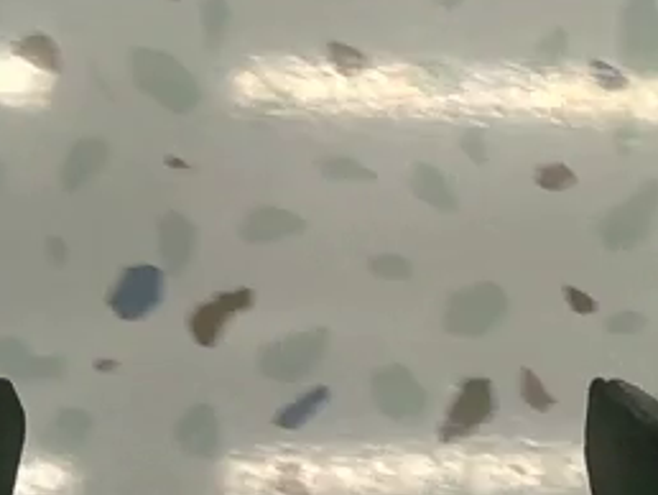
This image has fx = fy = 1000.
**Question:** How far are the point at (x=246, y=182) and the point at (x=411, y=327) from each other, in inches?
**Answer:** 2.3

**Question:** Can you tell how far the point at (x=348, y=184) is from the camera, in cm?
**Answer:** 26.5

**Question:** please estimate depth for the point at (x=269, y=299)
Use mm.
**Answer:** 264

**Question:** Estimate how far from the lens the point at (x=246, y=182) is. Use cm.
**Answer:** 26.1

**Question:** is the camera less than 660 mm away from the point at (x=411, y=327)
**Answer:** Yes.

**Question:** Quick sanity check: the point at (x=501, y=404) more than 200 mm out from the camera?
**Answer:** Yes.

